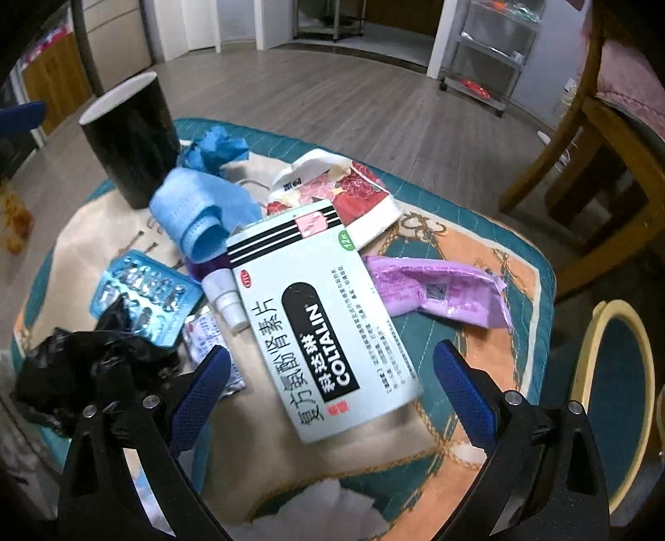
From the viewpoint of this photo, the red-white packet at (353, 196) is 180 mm away.
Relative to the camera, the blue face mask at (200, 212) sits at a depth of 122 mm.
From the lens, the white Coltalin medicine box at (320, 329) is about 130 mm away.
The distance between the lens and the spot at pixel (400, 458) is 122 mm.
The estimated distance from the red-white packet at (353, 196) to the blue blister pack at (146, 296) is 170 mm.
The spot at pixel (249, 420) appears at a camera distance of 130 mm.
